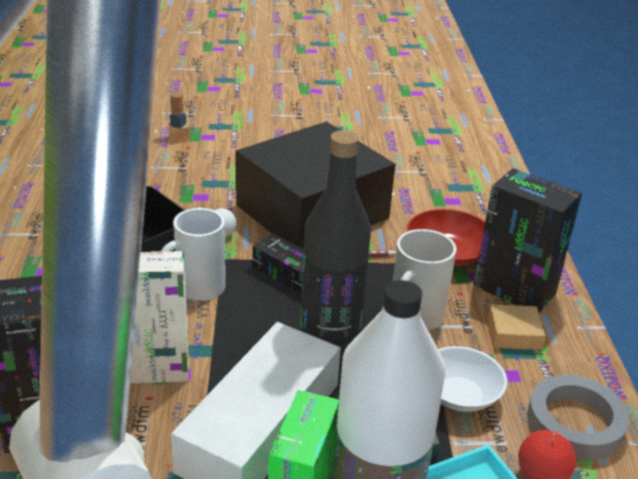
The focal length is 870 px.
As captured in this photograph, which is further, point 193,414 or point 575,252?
point 575,252

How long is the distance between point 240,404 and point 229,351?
6.50 inches

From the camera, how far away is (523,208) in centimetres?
112.0

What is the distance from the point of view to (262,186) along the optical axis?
4.218 ft

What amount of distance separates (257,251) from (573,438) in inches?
19.19

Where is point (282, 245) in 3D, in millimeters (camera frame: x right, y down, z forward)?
(-51, 9, 1221)

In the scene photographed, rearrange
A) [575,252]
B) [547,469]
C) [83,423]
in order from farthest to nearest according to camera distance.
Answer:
1. [575,252]
2. [547,469]
3. [83,423]

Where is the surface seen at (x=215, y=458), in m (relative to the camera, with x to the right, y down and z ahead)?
(-0.104, 0.220, 0.875)

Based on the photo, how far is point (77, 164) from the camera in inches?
22.15

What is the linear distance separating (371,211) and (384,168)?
0.071 metres

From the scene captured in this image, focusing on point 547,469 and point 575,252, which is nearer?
point 547,469

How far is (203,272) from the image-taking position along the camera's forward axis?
1.146 m

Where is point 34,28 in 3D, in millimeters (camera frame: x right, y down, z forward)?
(-633, -469, 1931)

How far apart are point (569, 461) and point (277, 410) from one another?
0.309 metres

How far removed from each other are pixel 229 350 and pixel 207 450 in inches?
8.94

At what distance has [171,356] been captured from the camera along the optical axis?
3.341 ft

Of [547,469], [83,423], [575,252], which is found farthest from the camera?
[575,252]

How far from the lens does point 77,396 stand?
25.96 inches

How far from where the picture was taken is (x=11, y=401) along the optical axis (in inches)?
35.43

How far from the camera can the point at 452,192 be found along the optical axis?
1.437 metres

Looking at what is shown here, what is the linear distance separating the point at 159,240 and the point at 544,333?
523 mm

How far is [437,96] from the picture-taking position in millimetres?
1738
